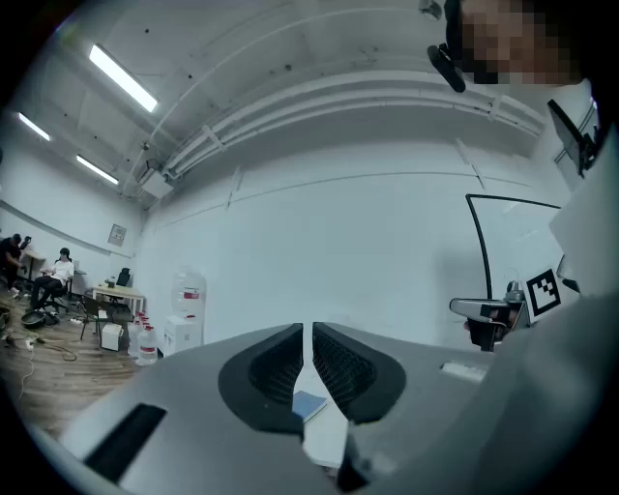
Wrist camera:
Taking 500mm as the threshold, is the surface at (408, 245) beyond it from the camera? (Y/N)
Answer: Y
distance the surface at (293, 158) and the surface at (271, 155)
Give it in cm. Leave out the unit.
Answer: 39.3
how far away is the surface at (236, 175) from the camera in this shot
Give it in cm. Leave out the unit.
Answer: 173.7
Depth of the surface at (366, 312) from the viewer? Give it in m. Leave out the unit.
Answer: 0.786
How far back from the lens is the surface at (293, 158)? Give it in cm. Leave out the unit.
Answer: 149.9
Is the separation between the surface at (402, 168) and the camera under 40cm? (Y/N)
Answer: N
